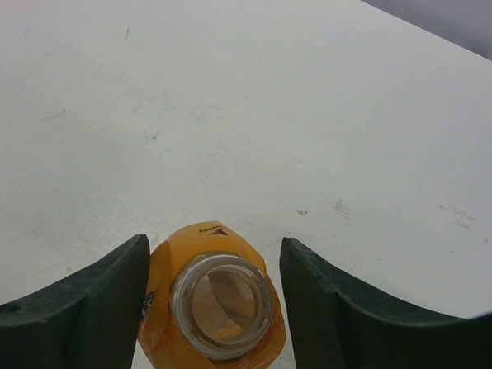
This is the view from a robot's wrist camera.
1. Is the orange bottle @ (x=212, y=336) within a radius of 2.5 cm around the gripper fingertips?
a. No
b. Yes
a
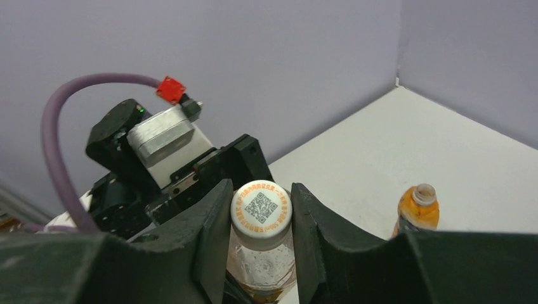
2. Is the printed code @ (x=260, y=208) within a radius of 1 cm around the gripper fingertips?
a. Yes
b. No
b
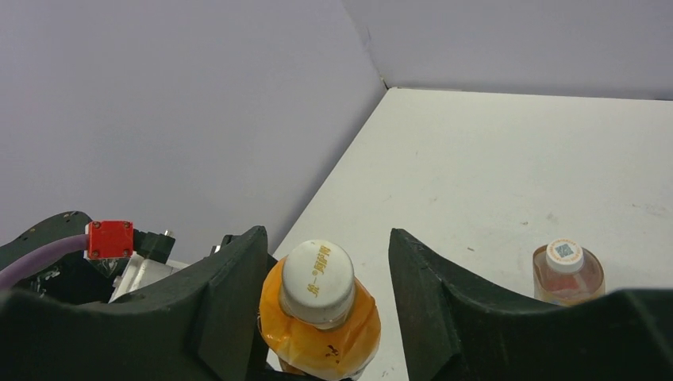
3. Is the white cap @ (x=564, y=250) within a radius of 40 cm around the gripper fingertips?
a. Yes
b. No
a
